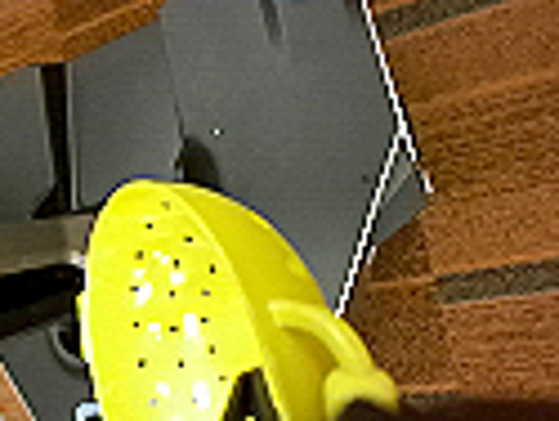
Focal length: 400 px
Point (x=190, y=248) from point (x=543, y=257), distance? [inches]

About 25.2 in apart.

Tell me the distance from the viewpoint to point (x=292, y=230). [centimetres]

41.7 cm.

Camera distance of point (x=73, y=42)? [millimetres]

About 847 mm from the camera.

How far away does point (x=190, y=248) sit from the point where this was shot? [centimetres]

About 18.7 cm from the camera.

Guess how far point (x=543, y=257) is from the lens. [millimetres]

About 648 mm from the camera.

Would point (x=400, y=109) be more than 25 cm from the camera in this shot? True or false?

True

